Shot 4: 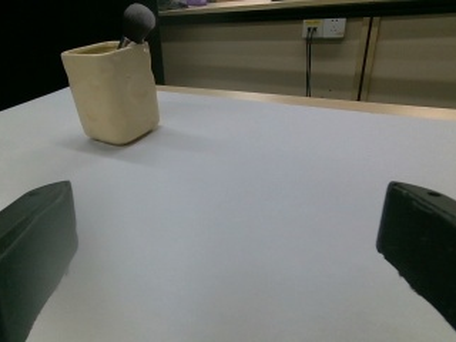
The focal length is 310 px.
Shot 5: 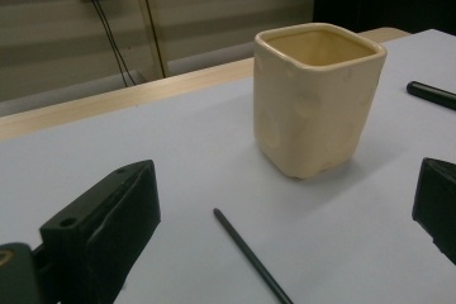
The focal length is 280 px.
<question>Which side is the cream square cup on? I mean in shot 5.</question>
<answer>Right.</answer>
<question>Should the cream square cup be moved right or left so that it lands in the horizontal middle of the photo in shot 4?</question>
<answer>Right.</answer>
